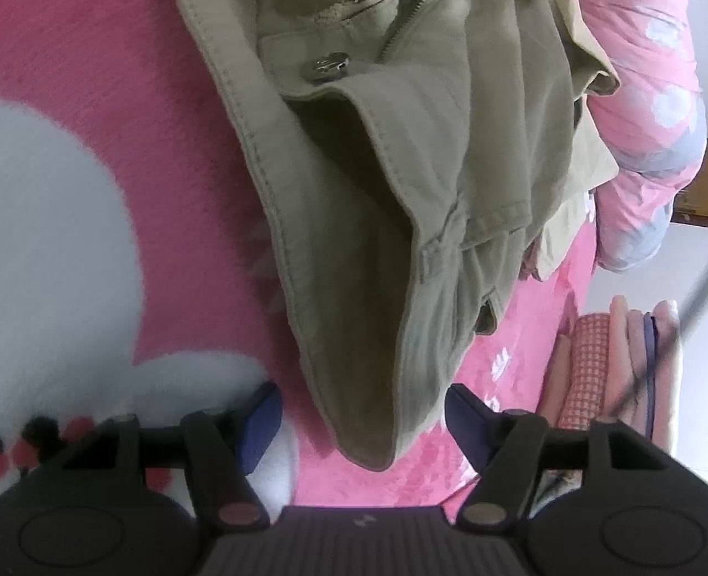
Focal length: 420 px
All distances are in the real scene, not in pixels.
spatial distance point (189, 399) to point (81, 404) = 3.6 cm.
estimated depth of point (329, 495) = 17.9 cm.
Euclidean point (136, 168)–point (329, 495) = 15.9 cm.
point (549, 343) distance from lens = 56.0 cm.
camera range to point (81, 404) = 9.1 cm.
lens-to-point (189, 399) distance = 11.9 cm.
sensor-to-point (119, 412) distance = 10.1 cm.
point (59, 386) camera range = 8.6 cm.
